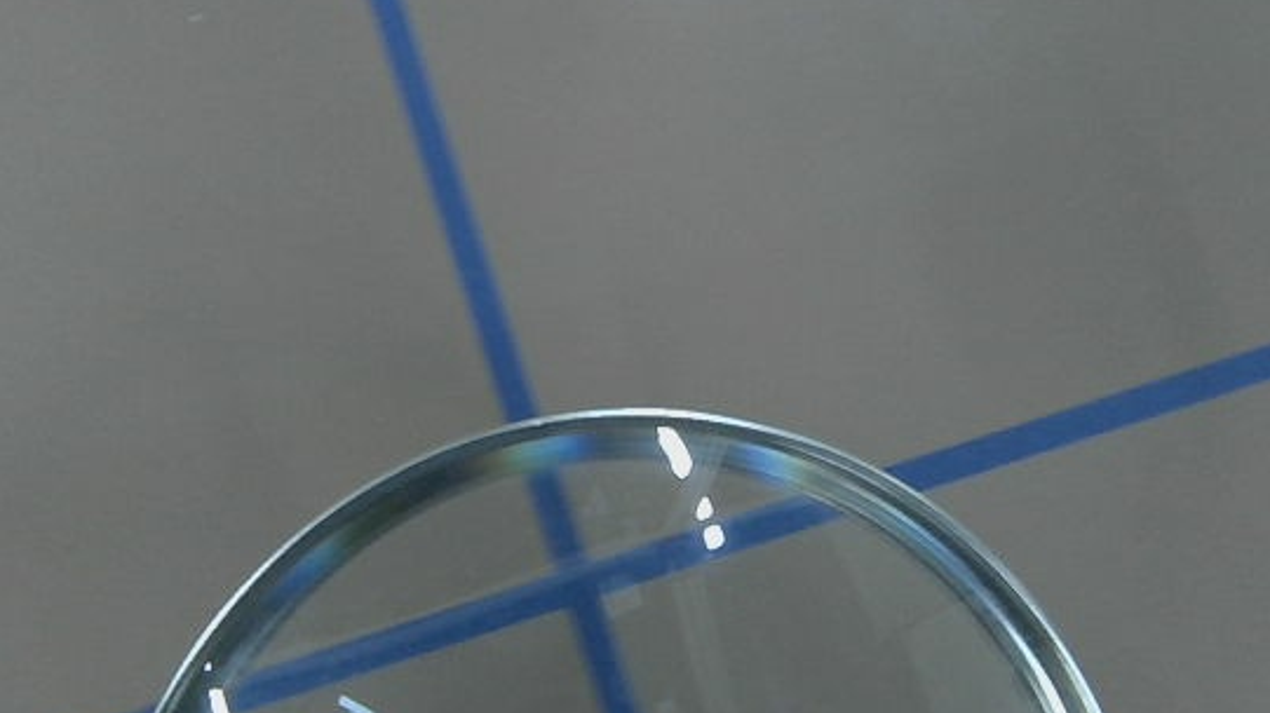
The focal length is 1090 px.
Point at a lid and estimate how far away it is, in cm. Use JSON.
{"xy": [609, 667], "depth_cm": 30.6}
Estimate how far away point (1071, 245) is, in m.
0.338
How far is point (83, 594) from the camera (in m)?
0.324
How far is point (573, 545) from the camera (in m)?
0.313
